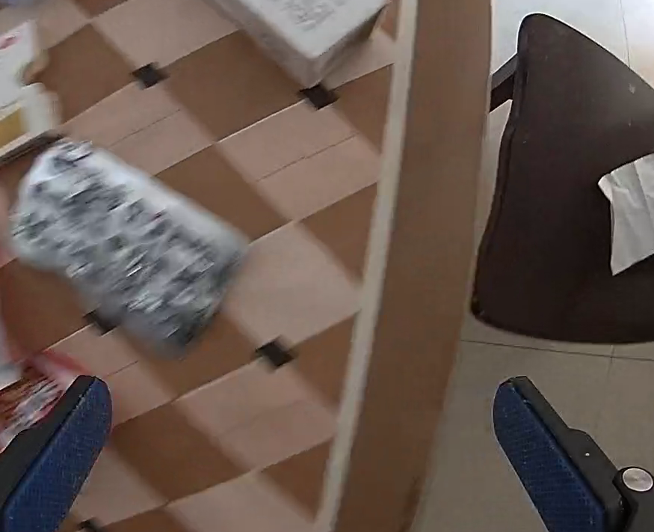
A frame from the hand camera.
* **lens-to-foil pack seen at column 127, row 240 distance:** 19 cm
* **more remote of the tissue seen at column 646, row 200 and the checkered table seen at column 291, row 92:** The tissue
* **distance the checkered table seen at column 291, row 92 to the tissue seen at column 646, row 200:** 58 cm
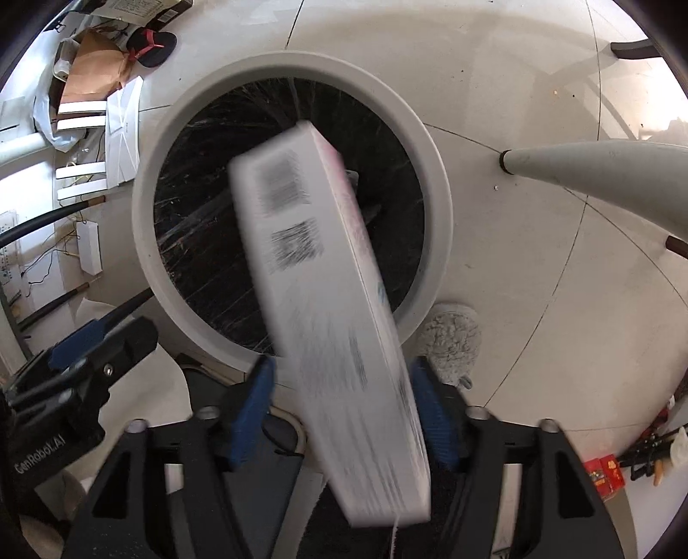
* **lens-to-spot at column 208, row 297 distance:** 24 cm
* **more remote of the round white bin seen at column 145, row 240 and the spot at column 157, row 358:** The spot at column 157, row 358
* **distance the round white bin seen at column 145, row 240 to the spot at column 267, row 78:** 17 cm
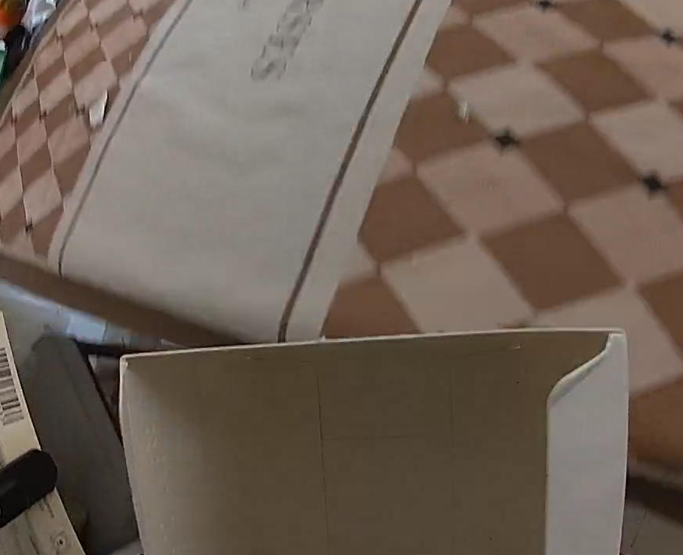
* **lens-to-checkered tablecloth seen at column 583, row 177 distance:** 22 cm
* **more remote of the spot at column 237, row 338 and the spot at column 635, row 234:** The spot at column 237, row 338
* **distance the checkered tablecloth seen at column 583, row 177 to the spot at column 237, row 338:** 21 cm
